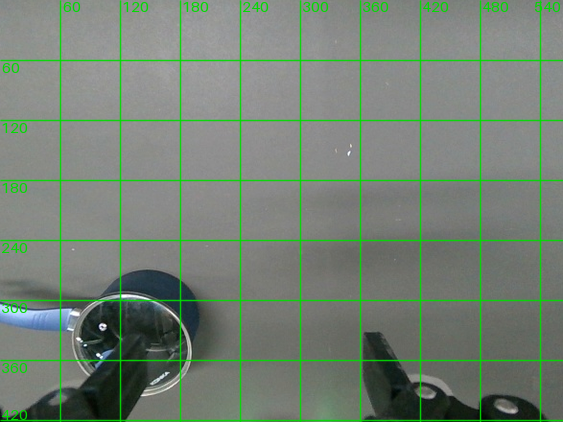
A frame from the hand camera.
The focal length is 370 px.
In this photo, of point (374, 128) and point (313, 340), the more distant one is point (313, 340).
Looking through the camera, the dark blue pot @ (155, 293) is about 54.0 cm away.
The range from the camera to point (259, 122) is 52.1 cm.
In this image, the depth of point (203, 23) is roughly 48.5 cm.
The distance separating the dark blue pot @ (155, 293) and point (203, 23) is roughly 37.9 cm.
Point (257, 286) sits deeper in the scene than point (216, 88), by 8.8 cm.
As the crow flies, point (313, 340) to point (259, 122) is 37.0 cm.
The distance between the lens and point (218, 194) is 55.2 cm.
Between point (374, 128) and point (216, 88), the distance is 22.6 cm.
